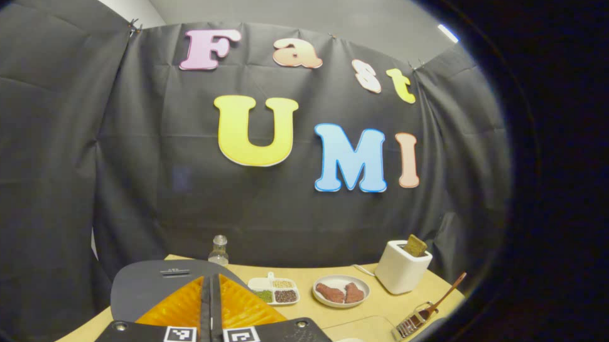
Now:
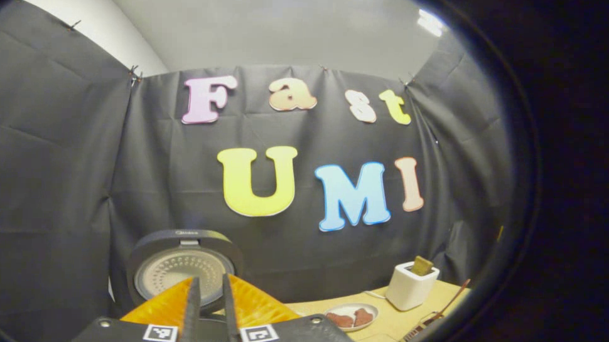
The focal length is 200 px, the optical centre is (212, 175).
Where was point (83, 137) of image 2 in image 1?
[74, 81]
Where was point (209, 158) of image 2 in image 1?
[205, 103]
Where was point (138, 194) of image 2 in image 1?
[127, 139]
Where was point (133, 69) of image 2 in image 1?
[133, 22]
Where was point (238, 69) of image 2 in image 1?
[244, 26]
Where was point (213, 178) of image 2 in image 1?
[208, 123]
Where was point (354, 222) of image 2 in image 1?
[350, 186]
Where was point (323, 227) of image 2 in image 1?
[318, 186]
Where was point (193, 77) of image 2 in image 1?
[195, 29]
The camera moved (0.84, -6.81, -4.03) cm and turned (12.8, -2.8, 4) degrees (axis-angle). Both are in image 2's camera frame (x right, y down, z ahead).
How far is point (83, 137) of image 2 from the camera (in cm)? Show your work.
Match in image 1: (74, 81)
Lens distortion: too large to triangulate
Depth ≈ 80.4 cm
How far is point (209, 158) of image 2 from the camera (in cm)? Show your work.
Match in image 1: (205, 103)
Lens distortion: too large to triangulate
Depth ≈ 92.5 cm
